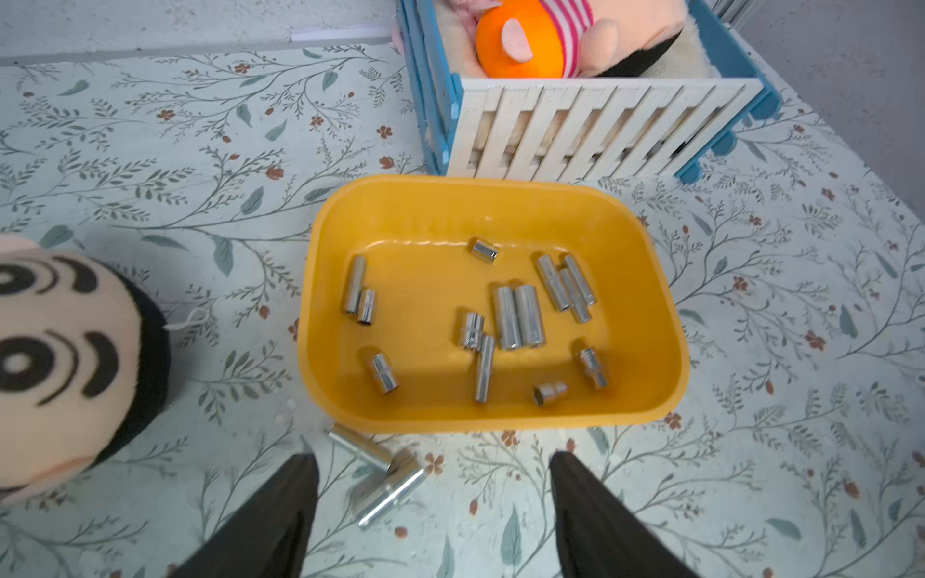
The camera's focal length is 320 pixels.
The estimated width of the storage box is 16.2 cm.
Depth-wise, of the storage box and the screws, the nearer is the storage box.
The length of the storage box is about 24.8 cm.
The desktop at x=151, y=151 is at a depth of 29.3 cm.
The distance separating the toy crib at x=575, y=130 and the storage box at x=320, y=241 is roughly 22.2 cm.
